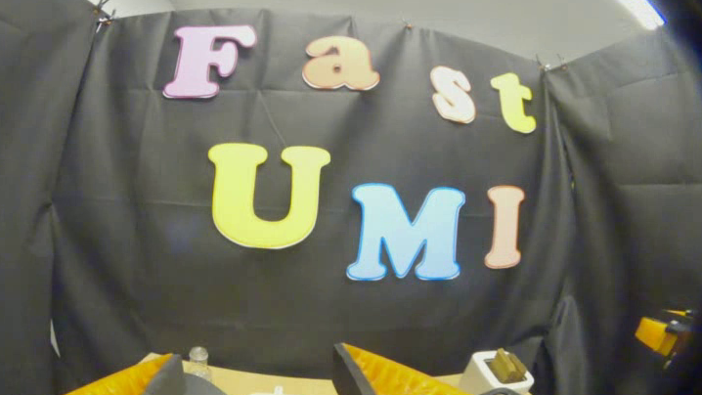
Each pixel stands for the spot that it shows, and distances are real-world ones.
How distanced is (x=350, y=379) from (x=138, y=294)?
0.996 meters

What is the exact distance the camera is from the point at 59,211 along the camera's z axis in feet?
2.305

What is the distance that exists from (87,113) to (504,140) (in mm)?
1531

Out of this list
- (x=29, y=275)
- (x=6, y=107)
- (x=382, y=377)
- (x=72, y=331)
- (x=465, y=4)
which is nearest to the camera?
(x=382, y=377)

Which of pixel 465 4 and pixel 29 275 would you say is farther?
pixel 465 4

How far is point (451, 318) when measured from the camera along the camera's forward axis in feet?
3.321

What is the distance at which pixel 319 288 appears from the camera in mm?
920

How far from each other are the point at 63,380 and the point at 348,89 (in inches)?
63.90

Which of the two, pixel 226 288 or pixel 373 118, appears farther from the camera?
pixel 373 118

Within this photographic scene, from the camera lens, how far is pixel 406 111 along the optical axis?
3.355 ft

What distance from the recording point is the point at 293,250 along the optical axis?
0.908 meters

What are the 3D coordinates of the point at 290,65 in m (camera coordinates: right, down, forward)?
(-0.176, -0.508, 0.962)

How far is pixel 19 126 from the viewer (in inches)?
20.29

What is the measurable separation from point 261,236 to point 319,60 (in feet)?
2.304

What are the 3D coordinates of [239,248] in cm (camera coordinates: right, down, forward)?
(-32.8, 17.6, 87.2)

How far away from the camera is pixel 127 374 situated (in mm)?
86

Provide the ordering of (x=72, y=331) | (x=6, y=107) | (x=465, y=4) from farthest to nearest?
(x=465, y=4) → (x=72, y=331) → (x=6, y=107)

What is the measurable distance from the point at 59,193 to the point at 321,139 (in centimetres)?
92.9

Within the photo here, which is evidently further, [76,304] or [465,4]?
[465,4]

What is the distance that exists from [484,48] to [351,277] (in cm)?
120.3

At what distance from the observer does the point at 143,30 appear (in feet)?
2.754

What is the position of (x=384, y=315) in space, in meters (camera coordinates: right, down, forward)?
(0.133, 0.430, 0.962)

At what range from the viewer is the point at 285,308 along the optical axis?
895mm
